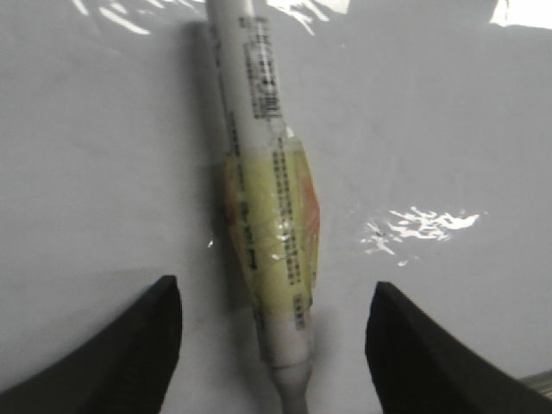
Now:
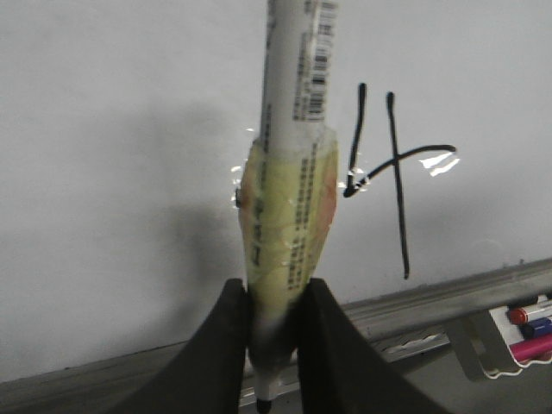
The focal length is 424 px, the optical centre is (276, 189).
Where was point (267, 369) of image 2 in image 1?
moved
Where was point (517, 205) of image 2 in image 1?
out of view
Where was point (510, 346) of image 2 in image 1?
out of view
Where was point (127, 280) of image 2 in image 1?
hidden
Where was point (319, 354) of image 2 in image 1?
on the gripper
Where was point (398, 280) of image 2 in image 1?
hidden
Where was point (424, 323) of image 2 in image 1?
out of view
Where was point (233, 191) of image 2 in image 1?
hidden
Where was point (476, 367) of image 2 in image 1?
out of view
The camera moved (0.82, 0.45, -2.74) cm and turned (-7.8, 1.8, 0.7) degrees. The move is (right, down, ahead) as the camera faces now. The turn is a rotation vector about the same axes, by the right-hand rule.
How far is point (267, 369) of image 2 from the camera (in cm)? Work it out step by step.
Same point in image 1: it moved, so can't triangulate
Depth by eye ≈ 11.6 cm
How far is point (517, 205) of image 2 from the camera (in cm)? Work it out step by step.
Same point in image 1: out of view, so can't triangulate
Depth by eye ≈ 22.0 cm
